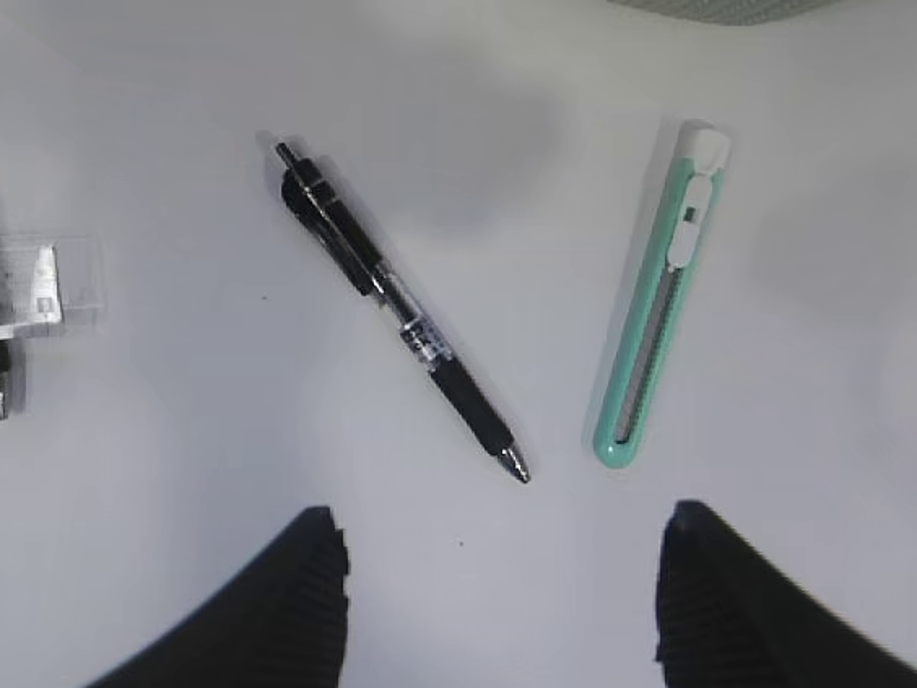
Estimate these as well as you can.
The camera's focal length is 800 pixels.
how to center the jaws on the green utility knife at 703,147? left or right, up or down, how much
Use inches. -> 3.0 inches to the right and 0.9 inches up
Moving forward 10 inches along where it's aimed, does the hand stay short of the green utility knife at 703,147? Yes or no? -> No
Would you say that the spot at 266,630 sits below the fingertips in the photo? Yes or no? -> Yes
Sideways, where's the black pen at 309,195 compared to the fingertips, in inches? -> 2.4 inches to the left
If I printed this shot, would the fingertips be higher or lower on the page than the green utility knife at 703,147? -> Lower
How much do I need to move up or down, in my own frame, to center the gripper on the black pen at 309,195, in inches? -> 0.5 inches up
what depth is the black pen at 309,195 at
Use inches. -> 10.7 inches
